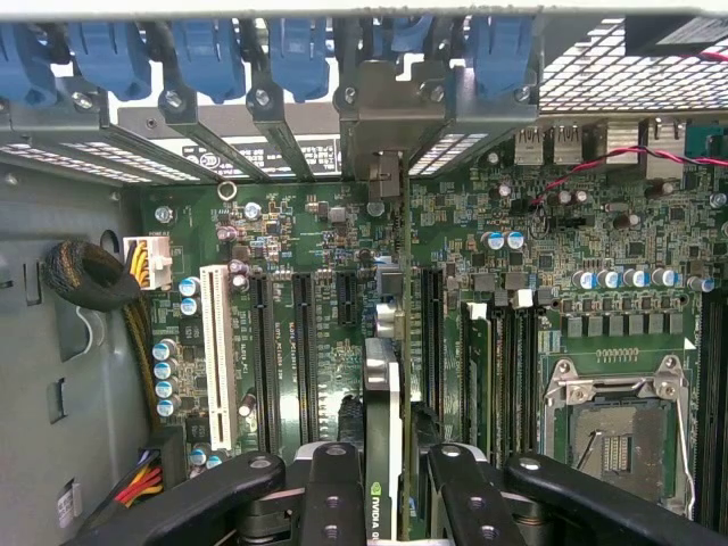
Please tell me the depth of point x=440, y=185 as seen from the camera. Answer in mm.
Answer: about 215 mm
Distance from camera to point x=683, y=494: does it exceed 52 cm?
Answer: nope
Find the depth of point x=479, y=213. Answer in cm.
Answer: about 21.7 cm
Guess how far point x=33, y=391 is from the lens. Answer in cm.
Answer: about 14.6 cm
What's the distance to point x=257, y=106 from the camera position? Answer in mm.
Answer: about 104 mm
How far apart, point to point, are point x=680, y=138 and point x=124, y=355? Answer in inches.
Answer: about 10.3 in
